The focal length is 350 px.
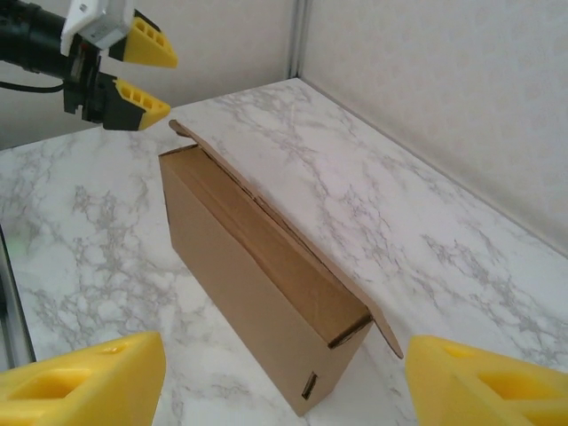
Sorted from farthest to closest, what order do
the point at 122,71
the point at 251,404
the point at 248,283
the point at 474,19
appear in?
the point at 122,71, the point at 474,19, the point at 251,404, the point at 248,283

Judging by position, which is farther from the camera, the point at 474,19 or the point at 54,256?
the point at 474,19

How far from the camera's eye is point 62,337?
0.399 meters

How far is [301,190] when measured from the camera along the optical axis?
61.6cm

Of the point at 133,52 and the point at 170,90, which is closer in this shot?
the point at 133,52

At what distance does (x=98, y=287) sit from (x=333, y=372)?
0.320 metres

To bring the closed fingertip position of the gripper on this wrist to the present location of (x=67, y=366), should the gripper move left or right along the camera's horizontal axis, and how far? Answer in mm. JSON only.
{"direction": "left", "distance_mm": 45}

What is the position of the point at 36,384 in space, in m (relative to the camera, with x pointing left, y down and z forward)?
(0.048, 0.033, 0.067)

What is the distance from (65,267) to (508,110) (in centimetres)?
71.6

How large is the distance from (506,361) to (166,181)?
1.246ft

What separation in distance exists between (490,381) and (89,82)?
382mm

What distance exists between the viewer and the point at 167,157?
1.275 ft

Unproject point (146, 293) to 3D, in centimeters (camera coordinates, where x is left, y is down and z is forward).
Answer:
(17.7, 10.0, 45.0)

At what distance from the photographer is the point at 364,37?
29.63 inches

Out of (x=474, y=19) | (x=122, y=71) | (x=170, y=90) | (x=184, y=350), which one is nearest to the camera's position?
(x=184, y=350)

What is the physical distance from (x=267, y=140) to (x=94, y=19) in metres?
0.452

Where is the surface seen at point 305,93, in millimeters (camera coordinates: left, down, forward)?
(-55, -306, 872)

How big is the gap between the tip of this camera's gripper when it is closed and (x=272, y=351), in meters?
0.277

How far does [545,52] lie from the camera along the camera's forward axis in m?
0.503

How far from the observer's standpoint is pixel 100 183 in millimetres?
583

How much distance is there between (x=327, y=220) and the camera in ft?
1.873

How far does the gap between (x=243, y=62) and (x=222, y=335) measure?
0.697 metres

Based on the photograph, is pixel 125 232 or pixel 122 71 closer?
pixel 125 232

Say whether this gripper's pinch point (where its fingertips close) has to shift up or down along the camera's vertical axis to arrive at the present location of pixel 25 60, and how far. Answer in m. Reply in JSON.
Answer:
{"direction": "up", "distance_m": 0.179}

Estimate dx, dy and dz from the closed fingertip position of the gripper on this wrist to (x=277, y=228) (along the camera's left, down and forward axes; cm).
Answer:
(0.7, -2.4, 23.7)

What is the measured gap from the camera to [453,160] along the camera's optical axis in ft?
2.276

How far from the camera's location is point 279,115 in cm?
78.5
